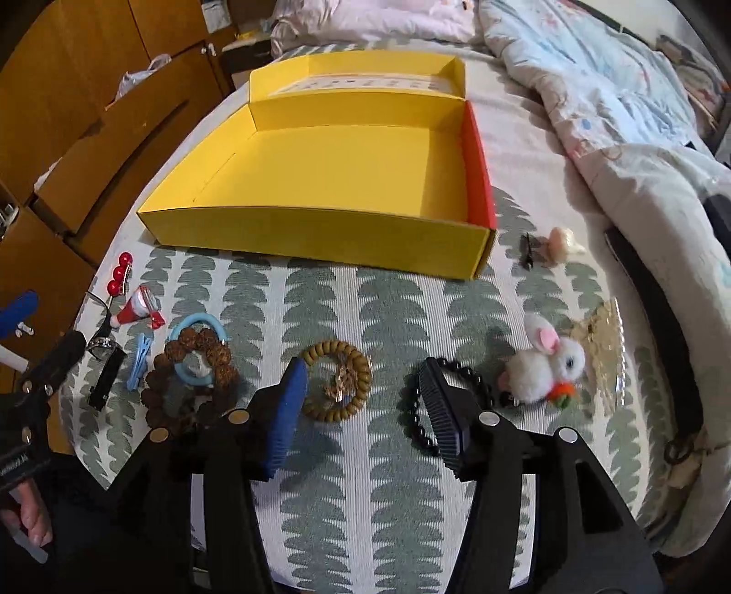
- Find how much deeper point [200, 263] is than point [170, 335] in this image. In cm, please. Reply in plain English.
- 5.1 cm, approximately.
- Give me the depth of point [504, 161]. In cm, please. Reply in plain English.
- I'd estimate 28.9 cm.
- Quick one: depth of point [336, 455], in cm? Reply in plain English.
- It's roughly 16.8 cm from the lens.
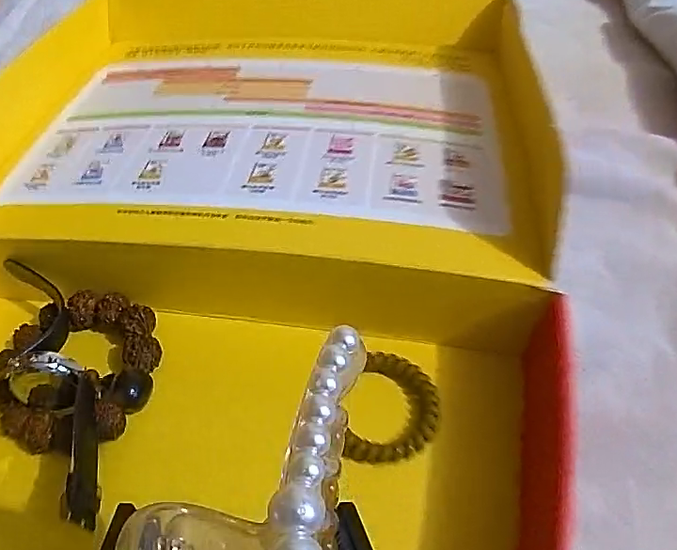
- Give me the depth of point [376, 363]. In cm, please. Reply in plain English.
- I'd estimate 27.1 cm.
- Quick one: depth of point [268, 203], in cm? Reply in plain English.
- It's roughly 27.9 cm from the lens.
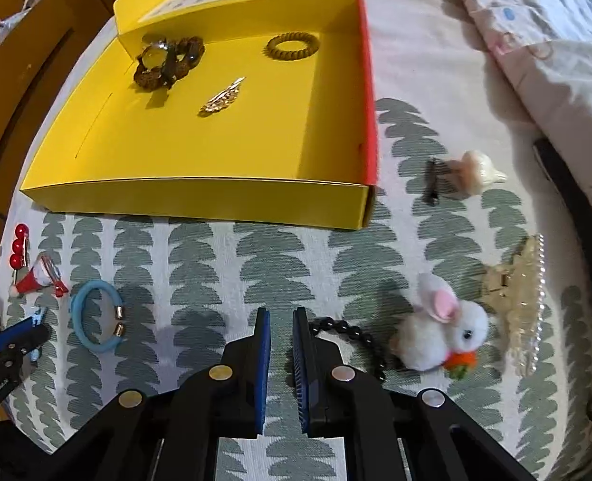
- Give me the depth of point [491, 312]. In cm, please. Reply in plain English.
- I'd estimate 17.0 cm.
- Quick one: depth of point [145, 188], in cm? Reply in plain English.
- It's roughly 17.5 cm from the lens.
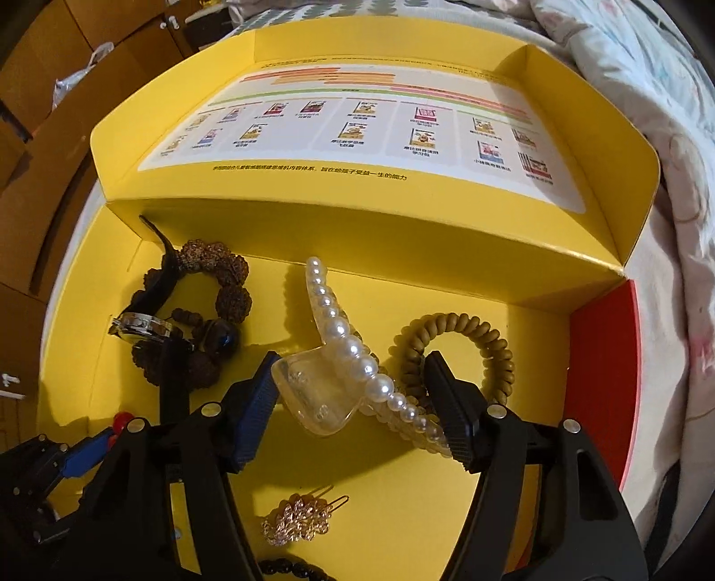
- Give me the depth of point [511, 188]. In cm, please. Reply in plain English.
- I'd estimate 10.2 cm.
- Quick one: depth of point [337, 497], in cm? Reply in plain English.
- It's roughly 10.2 cm from the lens.
